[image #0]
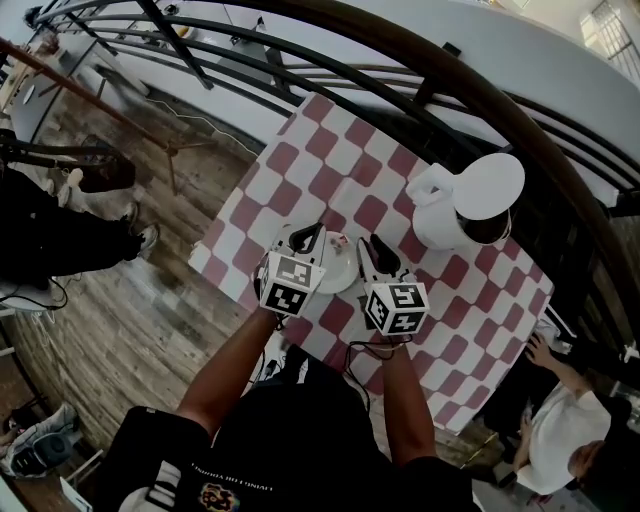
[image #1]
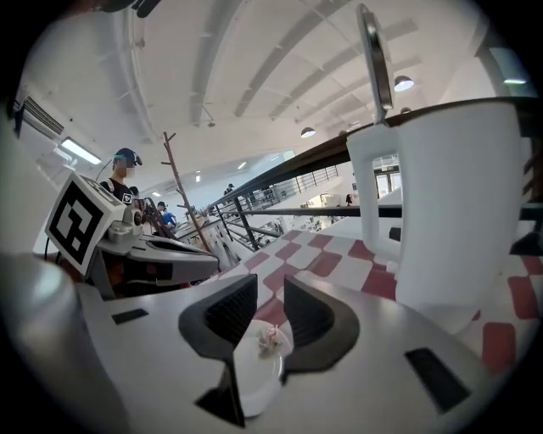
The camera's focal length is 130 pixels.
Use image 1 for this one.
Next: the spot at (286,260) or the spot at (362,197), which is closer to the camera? the spot at (362,197)
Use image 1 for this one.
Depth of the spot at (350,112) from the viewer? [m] 4.14 metres
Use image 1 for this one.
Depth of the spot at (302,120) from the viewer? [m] 4.93 metres
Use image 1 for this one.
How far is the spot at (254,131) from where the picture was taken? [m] 4.27 metres
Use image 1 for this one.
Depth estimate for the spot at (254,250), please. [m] 1.37 metres
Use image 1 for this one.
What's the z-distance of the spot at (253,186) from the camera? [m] 0.80 metres
